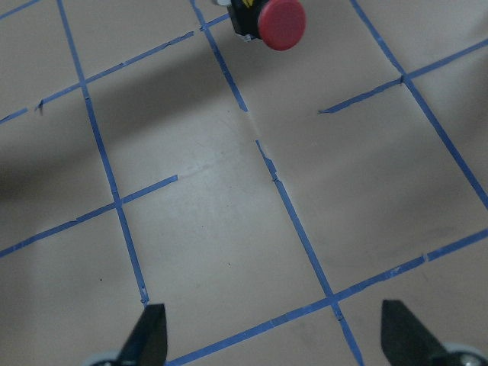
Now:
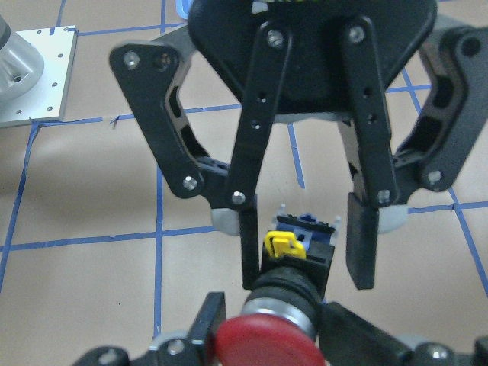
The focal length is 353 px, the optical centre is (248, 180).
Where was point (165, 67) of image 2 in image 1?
moved
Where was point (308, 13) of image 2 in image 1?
moved
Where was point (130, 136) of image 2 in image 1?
[60, 116]
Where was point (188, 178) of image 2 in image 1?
moved
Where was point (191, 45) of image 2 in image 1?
moved
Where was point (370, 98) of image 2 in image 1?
moved
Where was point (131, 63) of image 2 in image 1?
moved
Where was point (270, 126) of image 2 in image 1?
moved
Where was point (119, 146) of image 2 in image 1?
[52, 130]
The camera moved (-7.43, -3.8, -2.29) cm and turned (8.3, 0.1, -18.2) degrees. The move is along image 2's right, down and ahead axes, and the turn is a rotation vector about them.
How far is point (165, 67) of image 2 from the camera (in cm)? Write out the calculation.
Same point in image 1: it moved, so can't triangulate
Depth ~ 12.4 cm
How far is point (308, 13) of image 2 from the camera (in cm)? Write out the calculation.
Same point in image 1: it moved, so can't triangulate
Depth ~ 11.3 cm
